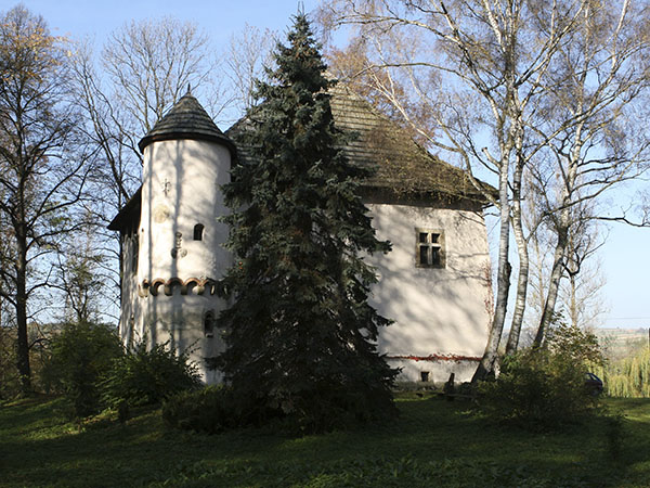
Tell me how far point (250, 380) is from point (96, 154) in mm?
18698

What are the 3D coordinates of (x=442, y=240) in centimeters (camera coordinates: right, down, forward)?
(369, -12, 2066)

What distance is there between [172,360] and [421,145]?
9151 mm

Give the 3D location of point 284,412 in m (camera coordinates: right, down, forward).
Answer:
(-0.75, 3.13, 12.21)

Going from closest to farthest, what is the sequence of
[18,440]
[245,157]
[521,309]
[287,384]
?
[287,384] < [18,440] < [521,309] < [245,157]

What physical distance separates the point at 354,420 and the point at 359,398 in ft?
1.70

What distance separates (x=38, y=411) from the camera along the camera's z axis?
58.9ft

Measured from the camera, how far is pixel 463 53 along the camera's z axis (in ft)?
58.3

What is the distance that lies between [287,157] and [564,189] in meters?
10.7

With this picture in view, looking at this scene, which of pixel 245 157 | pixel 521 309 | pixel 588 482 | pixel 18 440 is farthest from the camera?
pixel 245 157

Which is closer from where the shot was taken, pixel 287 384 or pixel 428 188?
pixel 287 384

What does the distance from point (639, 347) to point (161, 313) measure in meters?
19.9

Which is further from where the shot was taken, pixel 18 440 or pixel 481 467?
pixel 18 440

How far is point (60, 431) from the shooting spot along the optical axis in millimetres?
14500

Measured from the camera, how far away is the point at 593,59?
18.3 m

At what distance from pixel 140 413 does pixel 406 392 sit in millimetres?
7594

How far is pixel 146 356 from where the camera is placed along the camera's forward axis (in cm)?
1568

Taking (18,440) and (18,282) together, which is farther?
(18,282)

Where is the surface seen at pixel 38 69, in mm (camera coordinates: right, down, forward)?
(-7751, -4703, 17781)

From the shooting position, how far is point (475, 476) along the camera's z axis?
862cm

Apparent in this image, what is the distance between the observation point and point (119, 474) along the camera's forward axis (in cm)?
958

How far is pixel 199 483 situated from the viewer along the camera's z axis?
28.9ft

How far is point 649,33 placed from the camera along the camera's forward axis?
17906mm
